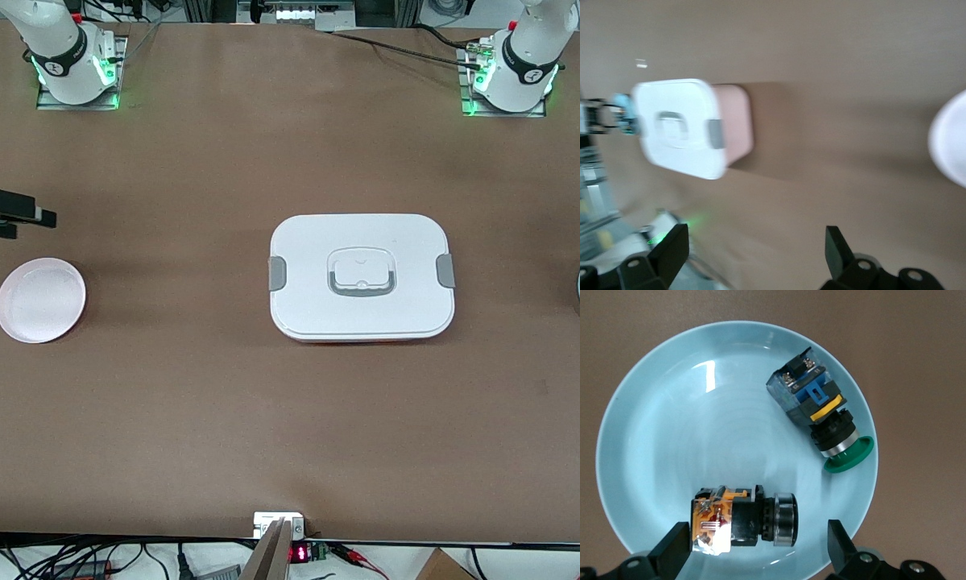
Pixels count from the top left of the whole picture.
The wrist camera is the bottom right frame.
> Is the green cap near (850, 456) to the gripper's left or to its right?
Right.
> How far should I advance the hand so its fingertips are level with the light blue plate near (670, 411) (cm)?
0.6 cm.
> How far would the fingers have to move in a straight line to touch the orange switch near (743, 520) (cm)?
2.6 cm.
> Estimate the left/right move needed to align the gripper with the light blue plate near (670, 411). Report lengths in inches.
2.5 in to the left.
